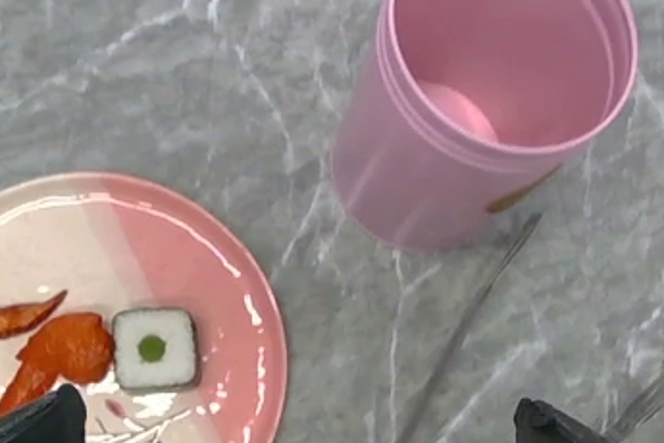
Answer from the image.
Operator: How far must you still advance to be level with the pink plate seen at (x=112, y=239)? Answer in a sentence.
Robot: Along where the gripper points, the separation between its tips and the pink plate seen at (x=112, y=239) is 0.21m.
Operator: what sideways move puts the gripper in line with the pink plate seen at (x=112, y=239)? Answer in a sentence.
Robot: The left/right gap between the gripper fingers and the pink plate seen at (x=112, y=239) measures 0.11m to the left.
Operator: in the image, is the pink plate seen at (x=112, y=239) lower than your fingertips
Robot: No.
